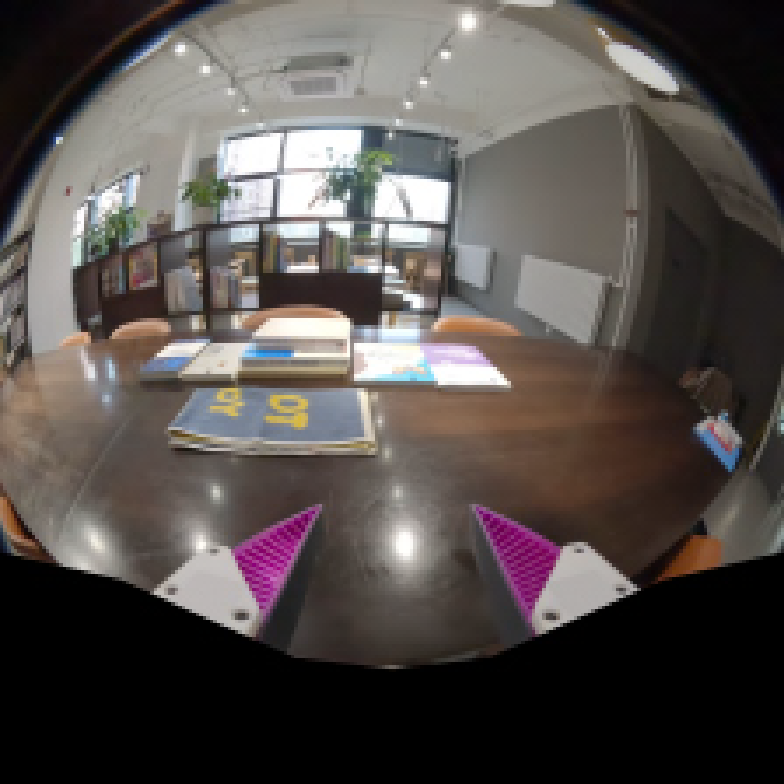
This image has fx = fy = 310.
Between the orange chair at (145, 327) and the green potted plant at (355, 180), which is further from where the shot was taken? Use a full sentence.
When the green potted plant at (355, 180) and the orange chair at (145, 327) are compared by camera distance, the farther is the green potted plant.
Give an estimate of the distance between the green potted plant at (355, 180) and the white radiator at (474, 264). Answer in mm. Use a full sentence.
The 3D distance between the green potted plant at (355, 180) and the white radiator at (474, 264) comes to 3873 millimeters.
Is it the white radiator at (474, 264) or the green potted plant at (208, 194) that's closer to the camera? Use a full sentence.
Comparing how far the white radiator at (474, 264) and the green potted plant at (208, 194) are from the camera, the nearer is the green potted plant.
